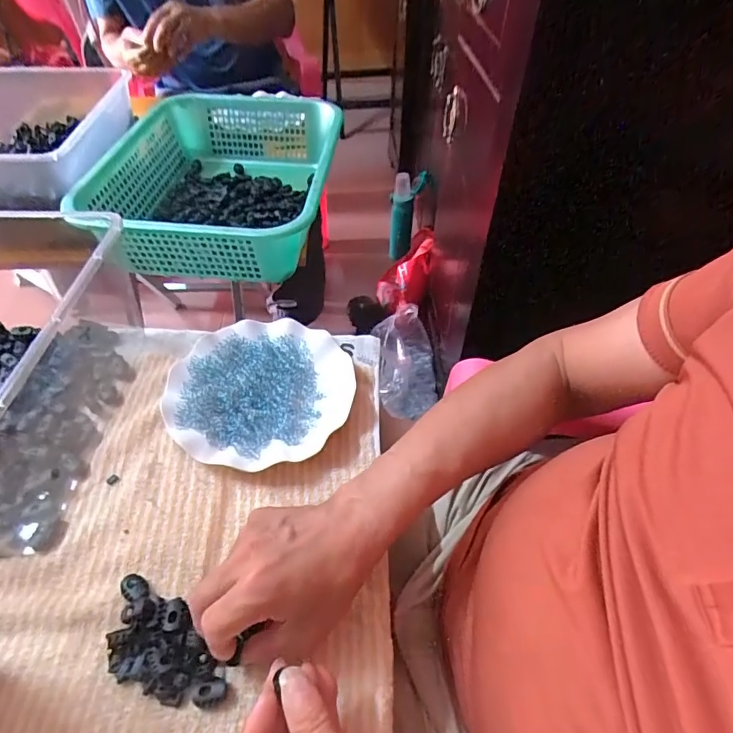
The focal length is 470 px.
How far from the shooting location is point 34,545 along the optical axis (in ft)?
1.24

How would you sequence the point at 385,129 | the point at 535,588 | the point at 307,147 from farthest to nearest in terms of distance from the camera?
the point at 385,129
the point at 307,147
the point at 535,588

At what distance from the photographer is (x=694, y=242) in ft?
2.02

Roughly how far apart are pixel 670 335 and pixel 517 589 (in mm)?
187

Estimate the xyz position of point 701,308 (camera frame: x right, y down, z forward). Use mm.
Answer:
(205, -35, 287)

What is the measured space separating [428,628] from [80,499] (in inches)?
12.62

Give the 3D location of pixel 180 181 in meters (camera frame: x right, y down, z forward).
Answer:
(-0.297, -0.295, 0.749)

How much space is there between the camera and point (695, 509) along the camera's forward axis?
23.3 centimetres

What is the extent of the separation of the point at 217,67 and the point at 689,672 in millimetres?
1528

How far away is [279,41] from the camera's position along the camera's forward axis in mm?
1188

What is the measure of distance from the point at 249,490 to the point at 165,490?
7.6 centimetres

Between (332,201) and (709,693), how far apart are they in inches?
72.68

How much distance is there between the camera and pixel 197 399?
447 mm

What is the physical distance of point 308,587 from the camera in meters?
0.29

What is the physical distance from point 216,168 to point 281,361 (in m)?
0.49

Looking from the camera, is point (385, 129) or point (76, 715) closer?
point (76, 715)

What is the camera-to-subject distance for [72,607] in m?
0.35

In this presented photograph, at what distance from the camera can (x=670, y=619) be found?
22.5cm

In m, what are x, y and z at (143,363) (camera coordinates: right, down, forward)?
(-0.245, -0.003, 0.515)

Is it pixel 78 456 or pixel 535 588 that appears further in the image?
pixel 78 456

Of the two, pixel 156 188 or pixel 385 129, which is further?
pixel 385 129

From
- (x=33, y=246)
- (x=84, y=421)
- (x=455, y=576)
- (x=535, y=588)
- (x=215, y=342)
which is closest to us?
(x=535, y=588)

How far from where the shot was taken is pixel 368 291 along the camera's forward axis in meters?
1.68
